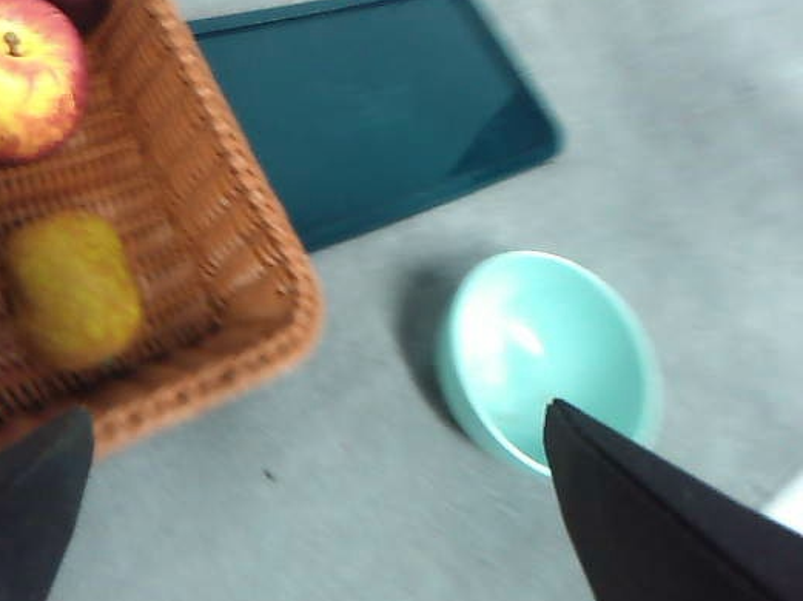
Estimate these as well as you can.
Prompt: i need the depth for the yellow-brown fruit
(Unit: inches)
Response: 11.5 inches

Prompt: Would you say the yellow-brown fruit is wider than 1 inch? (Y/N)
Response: Y

